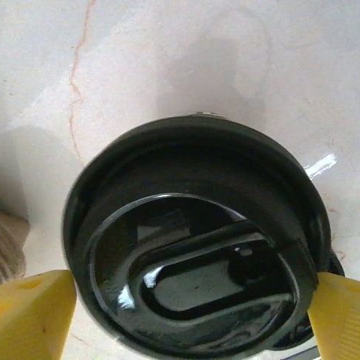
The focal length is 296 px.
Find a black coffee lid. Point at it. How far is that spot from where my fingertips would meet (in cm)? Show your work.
Where the fingertips would meet: pixel (191, 285), depth ≈ 9.4 cm
Black coffee lid: pixel (192, 240), depth ≈ 8.3 cm
Ahead = object depth − fingertip depth = 8.3 − 9.4 = -1.1 cm
Right of the fingertips ≈ 0.0 cm
Down from the fingertips ≈ -1.7 cm
Distance = √(ahead² + right² + down²) = √((-1.1)² + 0.0² + (-1.7)²) = 2.0 cm
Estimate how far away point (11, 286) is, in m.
0.078
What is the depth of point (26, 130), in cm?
20.1
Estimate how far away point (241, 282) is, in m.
0.086
